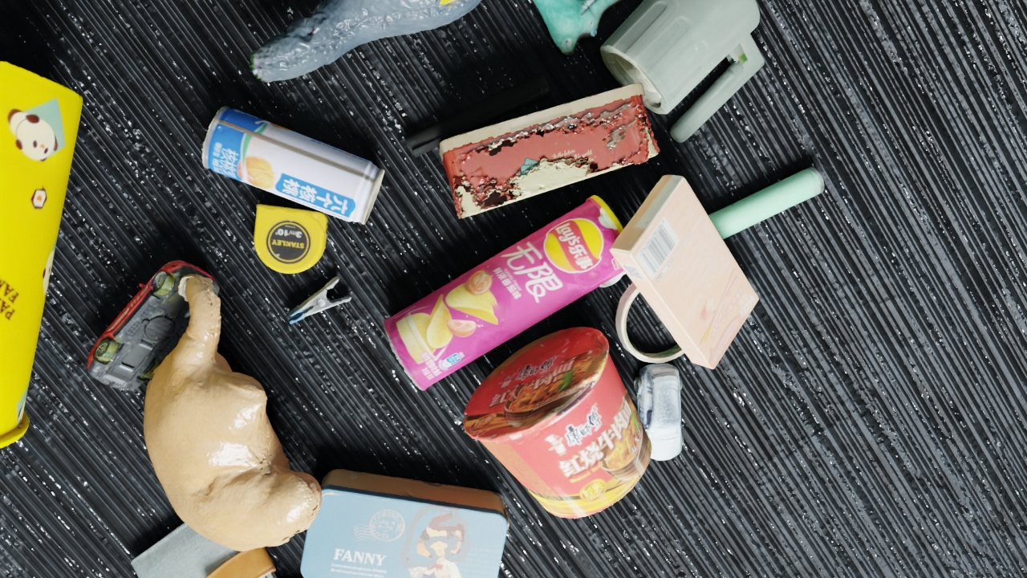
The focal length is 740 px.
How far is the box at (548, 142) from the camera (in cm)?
60.3
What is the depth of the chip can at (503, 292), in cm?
62.4
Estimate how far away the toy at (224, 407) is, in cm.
58.3
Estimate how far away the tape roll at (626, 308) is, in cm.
66.1
